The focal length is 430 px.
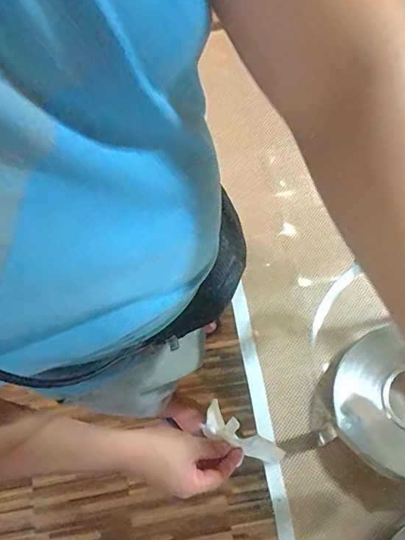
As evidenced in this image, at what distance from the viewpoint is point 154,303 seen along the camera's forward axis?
39.0 centimetres

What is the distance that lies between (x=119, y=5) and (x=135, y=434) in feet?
1.321

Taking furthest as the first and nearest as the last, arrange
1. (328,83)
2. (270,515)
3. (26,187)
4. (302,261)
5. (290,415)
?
1. (270,515)
2. (302,261)
3. (290,415)
4. (328,83)
5. (26,187)

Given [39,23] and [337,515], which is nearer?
[39,23]

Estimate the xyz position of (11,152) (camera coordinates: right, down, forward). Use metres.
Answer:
(-0.091, -0.052, 0.232)

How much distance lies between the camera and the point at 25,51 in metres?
0.214

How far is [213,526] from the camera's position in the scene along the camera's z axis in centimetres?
119.0

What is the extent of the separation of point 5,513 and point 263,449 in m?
1.098

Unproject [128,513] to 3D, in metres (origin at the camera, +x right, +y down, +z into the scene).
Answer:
(-0.230, 0.759, 1.240)

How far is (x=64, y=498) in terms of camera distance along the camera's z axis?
1.263 meters

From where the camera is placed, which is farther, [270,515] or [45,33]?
[270,515]

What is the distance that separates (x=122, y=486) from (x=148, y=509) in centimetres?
11.0

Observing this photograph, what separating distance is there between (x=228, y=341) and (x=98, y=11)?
1310 millimetres

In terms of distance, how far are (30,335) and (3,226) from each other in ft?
0.254

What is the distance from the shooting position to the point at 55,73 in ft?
0.747

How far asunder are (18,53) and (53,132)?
0.039 meters

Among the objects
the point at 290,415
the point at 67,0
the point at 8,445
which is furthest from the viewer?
the point at 290,415

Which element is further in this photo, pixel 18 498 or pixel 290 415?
pixel 18 498

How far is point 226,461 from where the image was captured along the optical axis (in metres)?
0.513

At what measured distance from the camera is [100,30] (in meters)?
0.222

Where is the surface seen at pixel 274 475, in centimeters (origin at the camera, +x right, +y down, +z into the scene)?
(10.8, 30.6, 58.7)

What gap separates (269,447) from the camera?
50.6 centimetres

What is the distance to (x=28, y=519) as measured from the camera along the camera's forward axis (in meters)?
1.222
